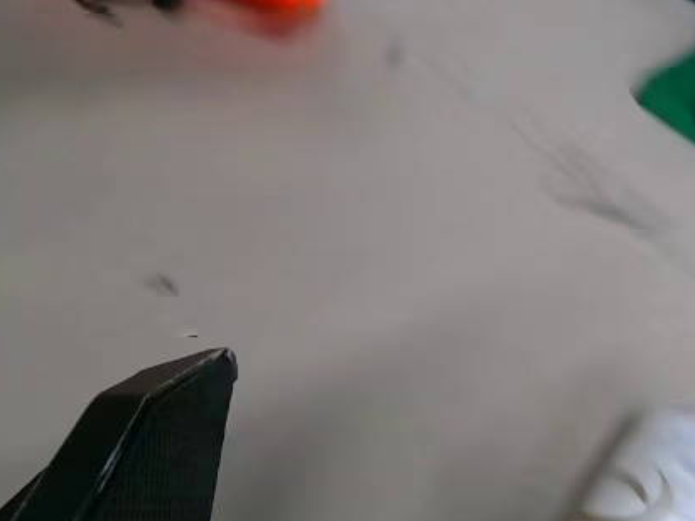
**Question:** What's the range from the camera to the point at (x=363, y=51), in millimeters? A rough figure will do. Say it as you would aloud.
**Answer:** three hundred forty-nine millimetres

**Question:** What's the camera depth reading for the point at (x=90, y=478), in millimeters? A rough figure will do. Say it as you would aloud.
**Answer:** sixty-six millimetres

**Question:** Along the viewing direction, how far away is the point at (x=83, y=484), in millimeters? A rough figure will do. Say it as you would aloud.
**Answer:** sixty-five millimetres

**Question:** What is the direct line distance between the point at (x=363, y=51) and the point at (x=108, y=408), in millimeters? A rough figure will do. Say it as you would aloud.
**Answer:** three hundred one millimetres

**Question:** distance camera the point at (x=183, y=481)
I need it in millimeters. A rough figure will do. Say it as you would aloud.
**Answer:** eighty-two millimetres

